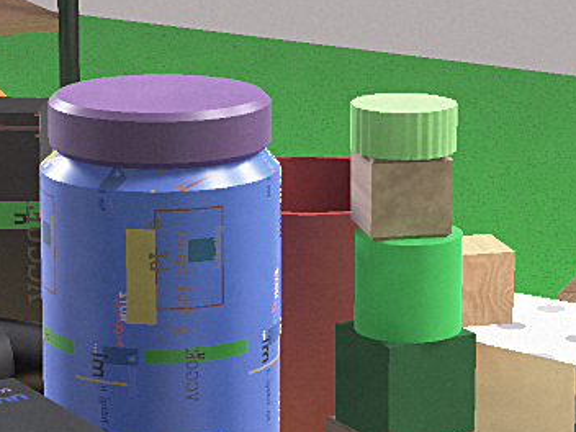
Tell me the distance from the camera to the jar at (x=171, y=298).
64.4 centimeters.
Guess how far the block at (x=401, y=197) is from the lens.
60.7 centimeters.
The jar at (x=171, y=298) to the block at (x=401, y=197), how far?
7.4 centimeters.
